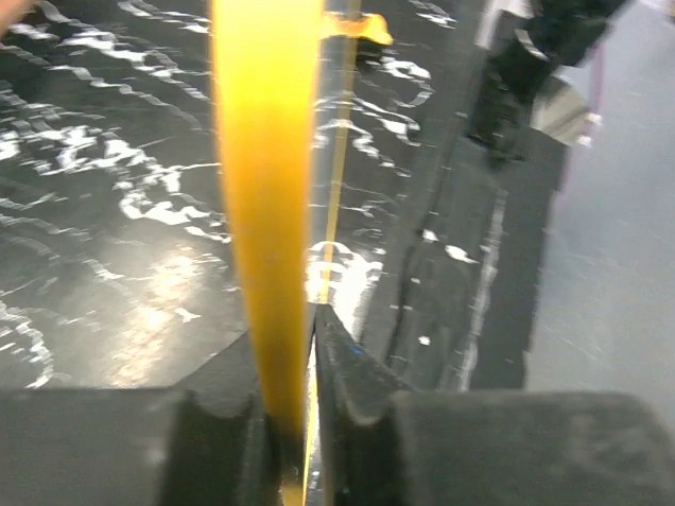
Query: Give me the depth of the surface at [364, 262].
Result: 397 millimetres
Query: Taking the surface at [115, 356] as the reference, how far behind it is the surface at [640, 248] in depth?
Result: 176 millimetres
Query: Pick the farther one: the surface at [595, 286] or the surface at [648, 157].
Result: the surface at [648, 157]
Query: From the camera, how far is the surface at [634, 377]?
Result: 432 millimetres
Query: What depth does the camera see the surface at [205, 23] at?
Result: 440 millimetres
Query: How distant is the surface at [648, 157] from the surface at [205, 23]?
Result: 510 millimetres
Query: In three-dimensional space, how far apart are the surface at [364, 262] and the surface at [634, 377]?
Result: 271 millimetres
